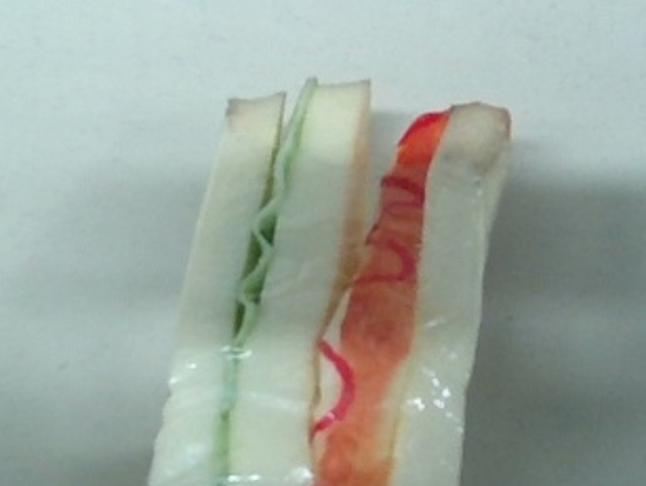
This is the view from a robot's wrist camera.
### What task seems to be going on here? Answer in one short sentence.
The camera is viewing a sandwich on a pale surface, perhaps to pick it up, but no gripper is visible.

### The sandwich located at [325, 442] — depth?
10.8 centimetres.

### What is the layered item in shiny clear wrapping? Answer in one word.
Sandwich

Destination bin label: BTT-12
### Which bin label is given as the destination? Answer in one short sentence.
The destination bin label is BTT-12.

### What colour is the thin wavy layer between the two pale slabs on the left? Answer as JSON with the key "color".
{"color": "green"}

